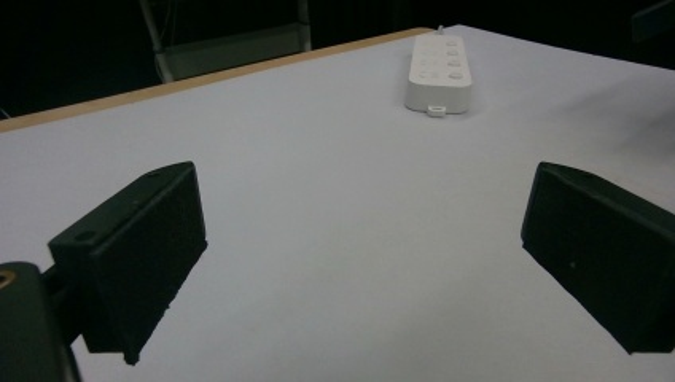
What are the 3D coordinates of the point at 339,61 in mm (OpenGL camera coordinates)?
(3, 208, -552)

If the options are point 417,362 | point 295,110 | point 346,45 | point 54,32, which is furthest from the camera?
point 54,32

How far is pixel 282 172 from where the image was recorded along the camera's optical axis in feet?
1.006

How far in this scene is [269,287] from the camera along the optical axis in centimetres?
21.0

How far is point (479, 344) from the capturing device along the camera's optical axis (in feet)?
0.580

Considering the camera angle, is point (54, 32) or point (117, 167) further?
point (54, 32)

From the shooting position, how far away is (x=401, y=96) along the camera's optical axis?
43.3 centimetres

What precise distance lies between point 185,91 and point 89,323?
46.5 centimetres

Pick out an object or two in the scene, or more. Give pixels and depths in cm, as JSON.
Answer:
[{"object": "power strip", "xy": [441, 75], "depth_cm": 38.9}]

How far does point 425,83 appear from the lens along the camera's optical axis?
1.227 feet

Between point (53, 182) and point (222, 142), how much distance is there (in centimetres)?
15.0

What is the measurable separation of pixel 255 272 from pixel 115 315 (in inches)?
6.26

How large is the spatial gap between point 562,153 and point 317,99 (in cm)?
27.2

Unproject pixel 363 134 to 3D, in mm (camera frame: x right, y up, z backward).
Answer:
(27, 59, -356)

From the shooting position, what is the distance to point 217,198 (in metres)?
0.281

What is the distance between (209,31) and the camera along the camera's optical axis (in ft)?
5.166

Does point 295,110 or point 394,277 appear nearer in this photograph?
point 394,277

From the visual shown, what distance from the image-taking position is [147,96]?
1.522ft
